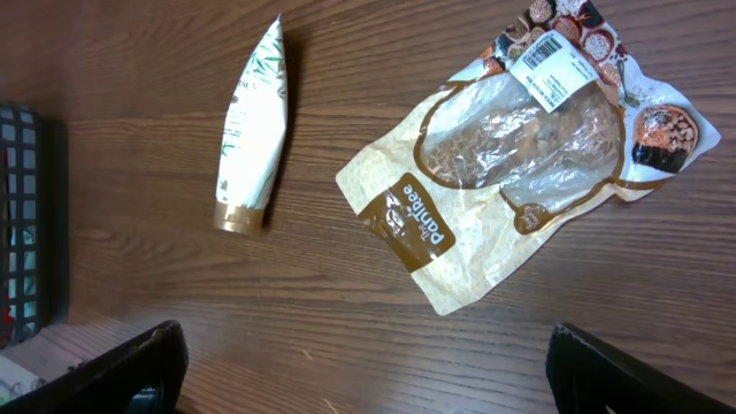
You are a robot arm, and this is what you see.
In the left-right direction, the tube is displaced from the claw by 10.9cm left.
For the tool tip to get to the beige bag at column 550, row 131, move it 12.6cm right, 1.2cm up and 18.1cm forward.
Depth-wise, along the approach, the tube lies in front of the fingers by 28.5cm.
